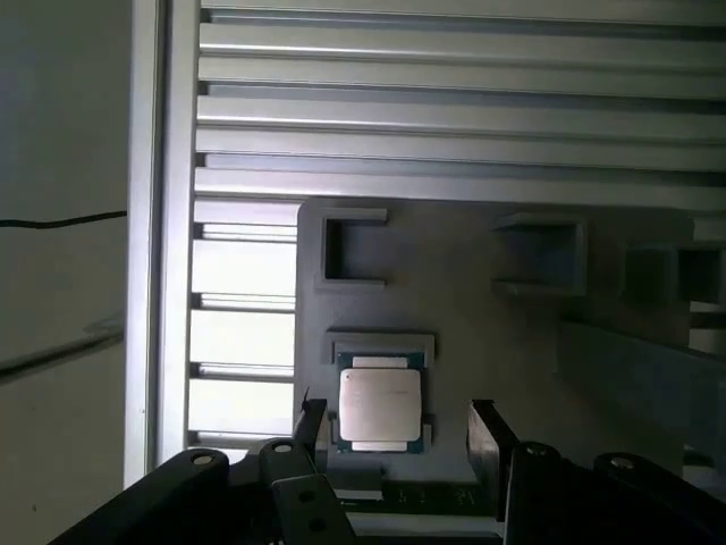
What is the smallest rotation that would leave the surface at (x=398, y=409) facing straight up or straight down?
3 deg
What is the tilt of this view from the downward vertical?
1 deg
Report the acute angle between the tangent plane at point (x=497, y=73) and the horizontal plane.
0 deg
